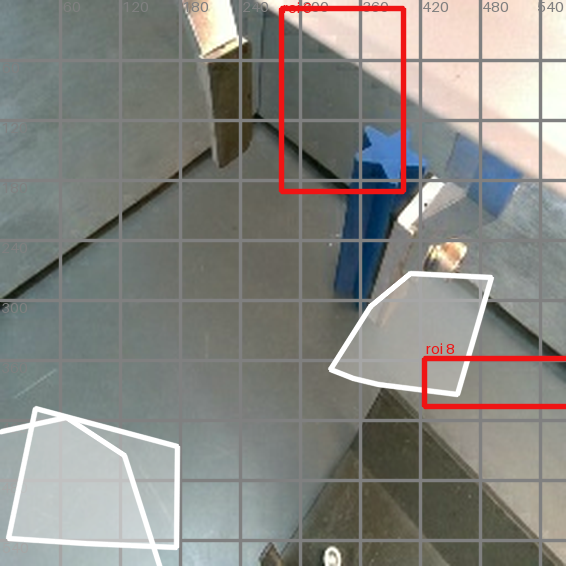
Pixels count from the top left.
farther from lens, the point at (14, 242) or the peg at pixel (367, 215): the point at (14, 242)
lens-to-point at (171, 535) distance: 20.4cm
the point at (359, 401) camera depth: 24.3cm
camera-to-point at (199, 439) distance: 23.0cm
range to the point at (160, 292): 28.5cm
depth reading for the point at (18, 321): 27.1cm
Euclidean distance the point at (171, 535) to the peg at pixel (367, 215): 19.4cm
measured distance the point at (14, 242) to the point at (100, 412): 13.3cm
